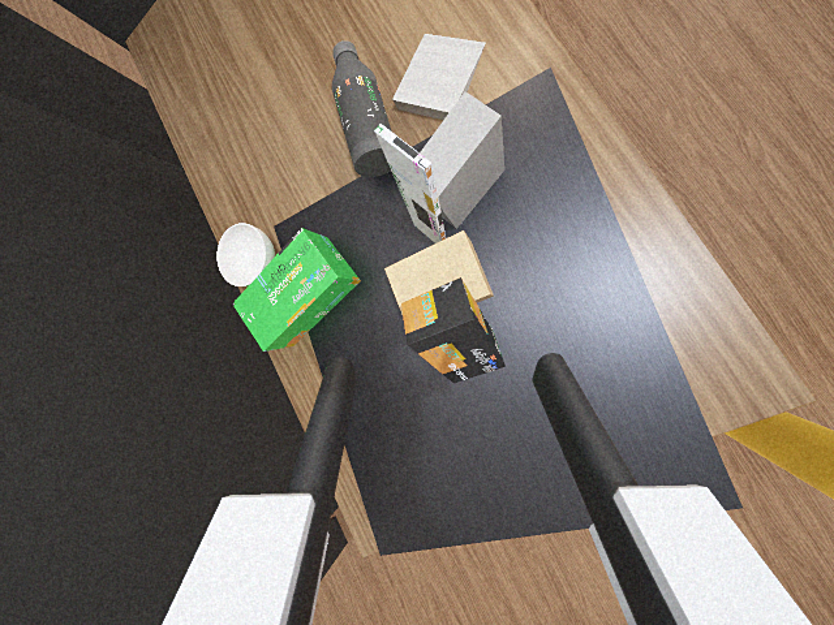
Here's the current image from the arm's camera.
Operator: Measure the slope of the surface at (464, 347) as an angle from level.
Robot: About 58°.
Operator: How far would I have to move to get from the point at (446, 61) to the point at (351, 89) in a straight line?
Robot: About 12.0 centimeters.
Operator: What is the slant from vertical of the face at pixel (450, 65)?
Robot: About 78°.
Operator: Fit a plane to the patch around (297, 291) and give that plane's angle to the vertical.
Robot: About 90°.
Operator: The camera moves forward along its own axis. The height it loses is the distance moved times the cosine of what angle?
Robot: About 18°.
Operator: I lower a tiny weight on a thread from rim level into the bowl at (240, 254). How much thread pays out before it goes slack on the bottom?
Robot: About 3.8 centimeters.
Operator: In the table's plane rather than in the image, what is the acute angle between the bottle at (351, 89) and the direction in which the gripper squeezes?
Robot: About 74°.
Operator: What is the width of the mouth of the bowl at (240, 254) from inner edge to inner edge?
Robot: About 8.4 centimeters.
